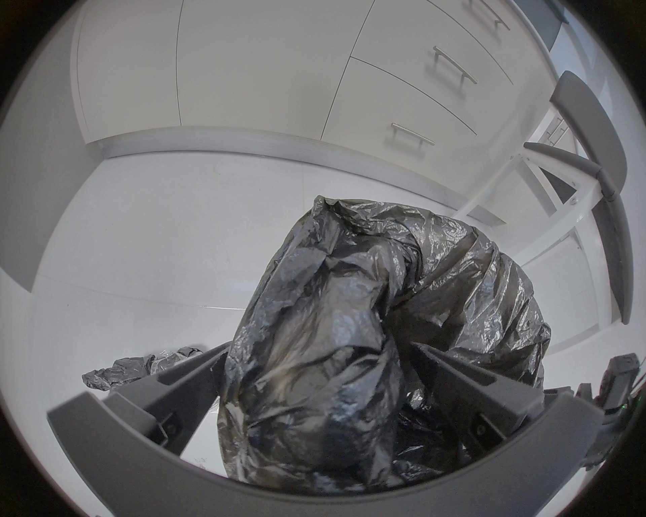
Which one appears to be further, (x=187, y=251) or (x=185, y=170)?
(x=185, y=170)

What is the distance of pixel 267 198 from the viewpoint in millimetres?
405

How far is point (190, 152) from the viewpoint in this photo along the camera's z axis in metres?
0.412

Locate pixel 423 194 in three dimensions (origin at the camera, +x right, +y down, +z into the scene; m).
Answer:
(0.435, -0.278, 0.665)

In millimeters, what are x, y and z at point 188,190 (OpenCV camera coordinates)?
(-332, -168, 346)

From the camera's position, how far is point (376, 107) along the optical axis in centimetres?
33.6

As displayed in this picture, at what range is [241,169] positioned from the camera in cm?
43.2

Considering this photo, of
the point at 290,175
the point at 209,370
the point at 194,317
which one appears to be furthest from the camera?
the point at 290,175

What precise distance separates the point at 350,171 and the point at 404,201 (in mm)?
234

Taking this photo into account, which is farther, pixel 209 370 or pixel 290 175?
pixel 290 175

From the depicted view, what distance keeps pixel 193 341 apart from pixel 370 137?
603mm

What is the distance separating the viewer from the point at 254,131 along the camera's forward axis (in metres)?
0.379

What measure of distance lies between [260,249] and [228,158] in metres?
0.350

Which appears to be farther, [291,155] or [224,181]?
[291,155]

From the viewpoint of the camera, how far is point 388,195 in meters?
0.581

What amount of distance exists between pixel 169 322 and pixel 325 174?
54.9cm

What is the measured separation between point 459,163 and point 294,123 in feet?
1.850

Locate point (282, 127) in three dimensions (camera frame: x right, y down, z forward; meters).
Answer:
(-0.102, -0.335, 0.373)

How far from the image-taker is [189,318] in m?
0.229

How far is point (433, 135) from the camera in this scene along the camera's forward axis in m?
0.394

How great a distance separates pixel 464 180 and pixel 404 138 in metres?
0.345

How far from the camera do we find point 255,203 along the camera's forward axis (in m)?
0.384

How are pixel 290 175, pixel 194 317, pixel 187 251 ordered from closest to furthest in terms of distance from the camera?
pixel 194 317 < pixel 187 251 < pixel 290 175
